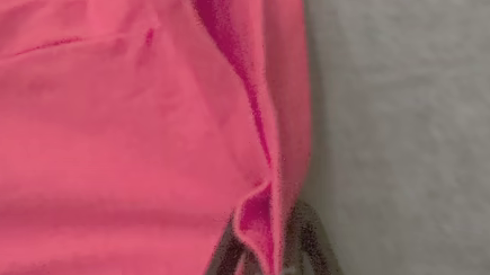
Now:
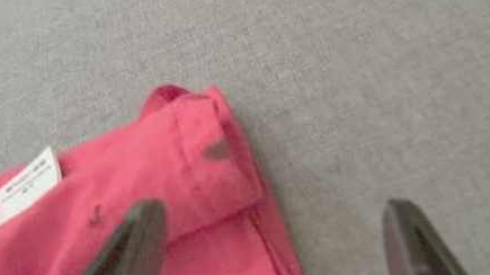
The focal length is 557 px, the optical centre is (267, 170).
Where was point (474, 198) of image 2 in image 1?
out of view
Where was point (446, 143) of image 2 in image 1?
out of view
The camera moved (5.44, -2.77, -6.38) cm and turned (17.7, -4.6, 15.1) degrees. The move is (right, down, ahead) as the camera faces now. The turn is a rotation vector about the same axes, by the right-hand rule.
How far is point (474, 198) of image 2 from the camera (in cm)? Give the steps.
In image 1: out of view, so can't triangulate
Depth ≈ 16.1 cm
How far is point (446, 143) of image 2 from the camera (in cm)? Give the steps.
In image 1: out of view, so can't triangulate
Depth ≈ 17.4 cm
